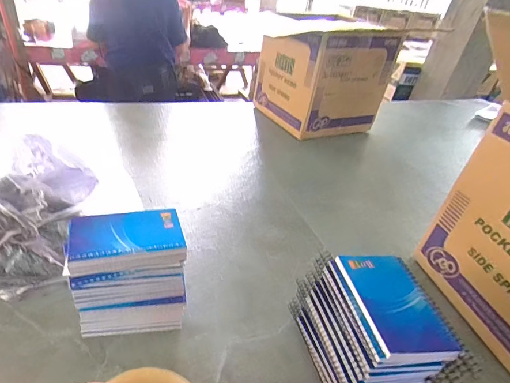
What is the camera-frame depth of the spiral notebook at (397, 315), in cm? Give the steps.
Edges: (335, 258), (457, 355)
True span across the line of sight ≈ 16.5 cm
Span in the image = √((457 − 335)² + (355 − 258)²) = 156 px
Focal length ≈ 340 px
Distance = focal length × true span ÷ span in the image = 340 × 16.5 ÷ 156 = 36.0 cm
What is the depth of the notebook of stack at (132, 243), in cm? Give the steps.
Edges: (65, 250), (184, 236)
True span across the line of sight ≈ 14.7 cm
Span in the image = √((184 − 65)² + (250 − 236)²) = 120 px
Distance = focal length × true span ÷ span in the image = 340 × 14.7 ÷ 120 = 41.6 cm
